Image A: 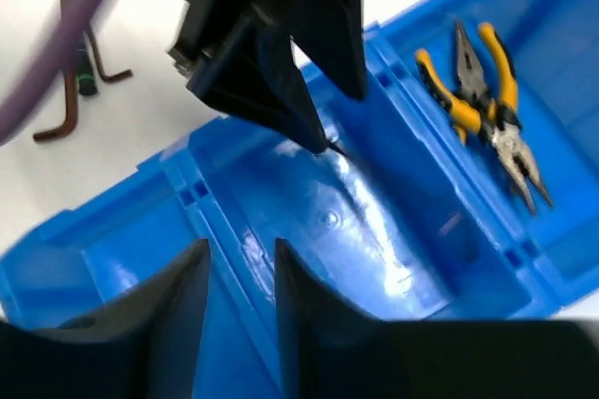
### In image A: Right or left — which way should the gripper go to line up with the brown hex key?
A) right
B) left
B

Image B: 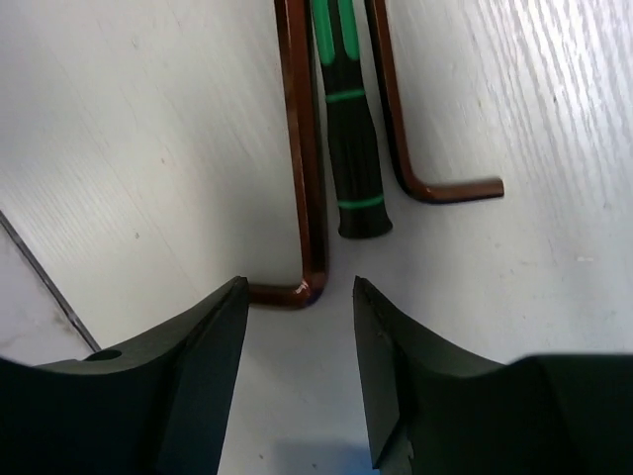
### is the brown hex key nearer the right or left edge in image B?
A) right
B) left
A

